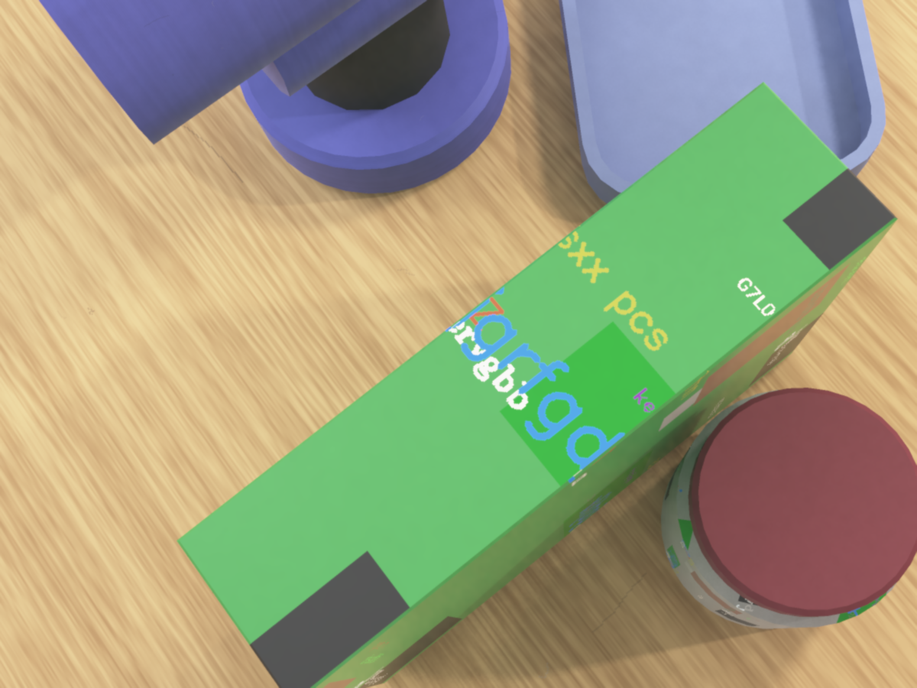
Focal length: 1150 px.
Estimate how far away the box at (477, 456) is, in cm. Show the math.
Actual size ≈ 21.4 cm
Edge pixels: (245, 639), (847, 168)
Size in the image = √((847 − 245)² + (639 − 168)²) = 764 px
Depth = focal length × actual size ÷ size in the image = 1150 × 21.4 ÷ 764 = 32.2 cm
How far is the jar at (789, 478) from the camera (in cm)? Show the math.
Actual size ≈ 7.9 cm
Edge pixels: (789, 388), (789, 627)
Size in the image = 627 − 388 = 239 px
Depth = focal length × actual size ÷ size in the image = 1150 × 7.9 ÷ 239 = 38.0 cm
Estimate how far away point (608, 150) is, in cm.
50.7
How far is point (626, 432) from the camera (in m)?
0.316
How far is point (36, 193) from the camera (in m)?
0.531
